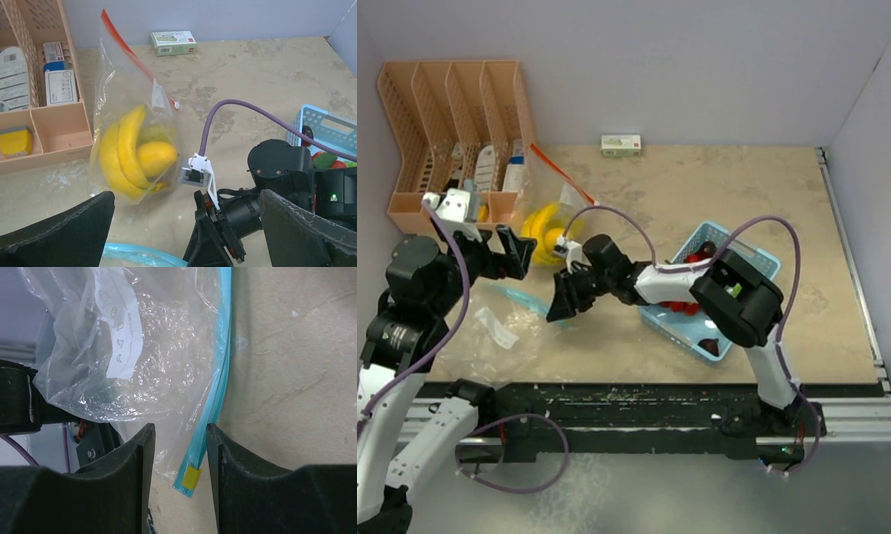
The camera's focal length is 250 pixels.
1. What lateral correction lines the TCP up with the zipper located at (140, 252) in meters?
left: 0.092
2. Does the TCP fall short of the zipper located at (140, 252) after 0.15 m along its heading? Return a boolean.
false
